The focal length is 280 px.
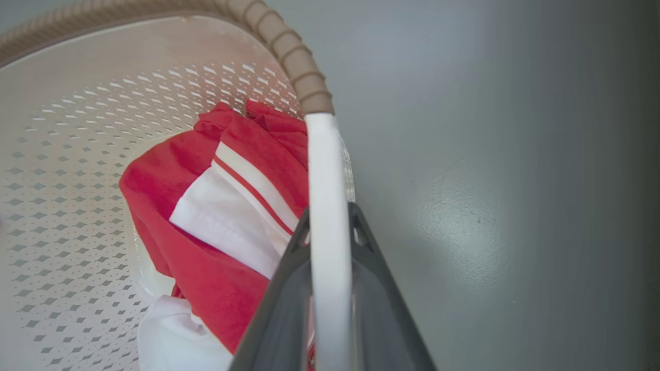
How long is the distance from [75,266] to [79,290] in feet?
0.073

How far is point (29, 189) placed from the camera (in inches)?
8.14

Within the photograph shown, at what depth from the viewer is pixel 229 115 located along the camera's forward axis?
20.0 cm

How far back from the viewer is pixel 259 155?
18.7 cm

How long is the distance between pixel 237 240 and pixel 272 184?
4.3cm

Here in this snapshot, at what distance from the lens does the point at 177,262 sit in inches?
6.61

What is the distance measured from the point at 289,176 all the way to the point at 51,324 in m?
0.237

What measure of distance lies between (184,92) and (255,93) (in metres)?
0.055

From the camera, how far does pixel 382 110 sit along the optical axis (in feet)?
0.747

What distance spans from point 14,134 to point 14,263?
0.339ft

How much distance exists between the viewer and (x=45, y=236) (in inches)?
8.62

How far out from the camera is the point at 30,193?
209 millimetres

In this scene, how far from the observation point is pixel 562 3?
0.723 feet

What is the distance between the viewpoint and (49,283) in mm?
217

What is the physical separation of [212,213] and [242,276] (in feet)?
0.155

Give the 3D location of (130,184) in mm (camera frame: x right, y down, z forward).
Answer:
(-142, -1, 190)

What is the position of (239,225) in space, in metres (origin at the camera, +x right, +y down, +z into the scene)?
(-0.059, 0.026, 0.180)

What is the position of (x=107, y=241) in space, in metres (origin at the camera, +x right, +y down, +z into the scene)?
(-0.210, 0.053, 0.247)
